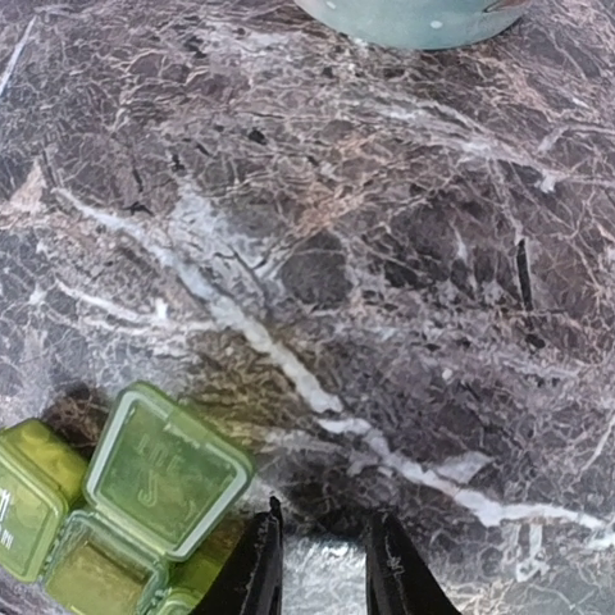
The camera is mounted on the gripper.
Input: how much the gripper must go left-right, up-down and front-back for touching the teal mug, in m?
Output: right: 0.018 m, up: 0.108 m, forward: 0.037 m
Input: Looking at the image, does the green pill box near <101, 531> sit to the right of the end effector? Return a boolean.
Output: false
